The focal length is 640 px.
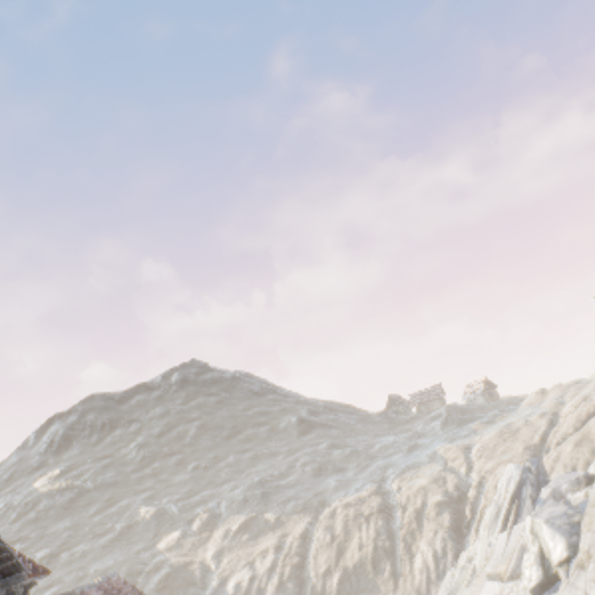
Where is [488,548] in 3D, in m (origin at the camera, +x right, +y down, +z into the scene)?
(14.34, 18.62, 45.56)

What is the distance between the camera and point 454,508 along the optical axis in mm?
60342

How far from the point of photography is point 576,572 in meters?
34.3

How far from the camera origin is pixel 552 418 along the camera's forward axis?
69.6 m

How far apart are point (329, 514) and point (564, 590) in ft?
124

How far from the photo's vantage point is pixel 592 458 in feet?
171

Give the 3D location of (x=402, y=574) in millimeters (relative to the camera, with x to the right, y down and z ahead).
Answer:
(9581, 24459, 54940)

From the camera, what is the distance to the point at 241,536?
7445 centimetres

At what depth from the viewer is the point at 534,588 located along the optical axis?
36.6m

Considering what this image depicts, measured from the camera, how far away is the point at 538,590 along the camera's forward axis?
36513mm

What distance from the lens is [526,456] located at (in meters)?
61.5

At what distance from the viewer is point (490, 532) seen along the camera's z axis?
46563 millimetres

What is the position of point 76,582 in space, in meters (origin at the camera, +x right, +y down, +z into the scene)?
(-24.32, 32.21, 73.73)
